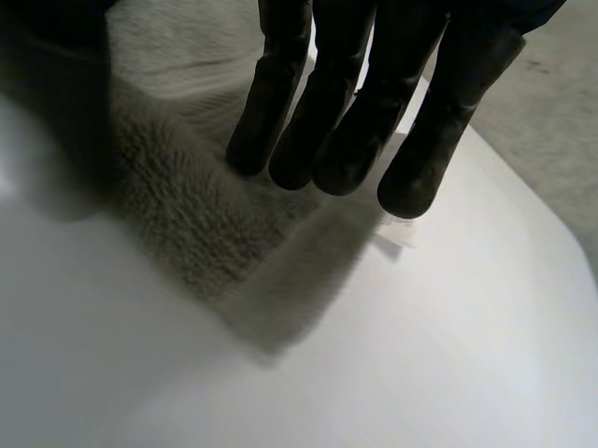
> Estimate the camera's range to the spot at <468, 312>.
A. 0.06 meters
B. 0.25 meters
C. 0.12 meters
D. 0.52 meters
B
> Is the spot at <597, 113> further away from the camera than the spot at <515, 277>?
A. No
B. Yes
B
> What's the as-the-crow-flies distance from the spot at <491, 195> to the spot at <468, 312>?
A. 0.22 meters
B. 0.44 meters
A
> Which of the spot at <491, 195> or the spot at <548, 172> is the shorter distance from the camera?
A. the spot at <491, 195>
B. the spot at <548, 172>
A
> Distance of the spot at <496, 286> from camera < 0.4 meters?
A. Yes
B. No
A
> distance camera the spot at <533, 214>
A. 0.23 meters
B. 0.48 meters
B
